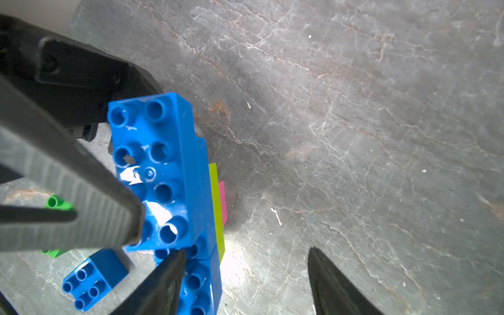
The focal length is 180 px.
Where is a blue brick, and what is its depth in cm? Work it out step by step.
Position in the image: (93, 279)
Endpoints: (80, 264), (106, 294)
Size in pixels = √((106 - 80)² + (294 - 264)²) = 40 px
True size ≈ 3.1 cm
Distance = focal length · true size / size in pixels = 180 · 3.1 / 40 = 13.9 cm
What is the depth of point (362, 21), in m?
0.142
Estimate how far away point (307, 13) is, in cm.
14.5
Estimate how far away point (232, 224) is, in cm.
15.4
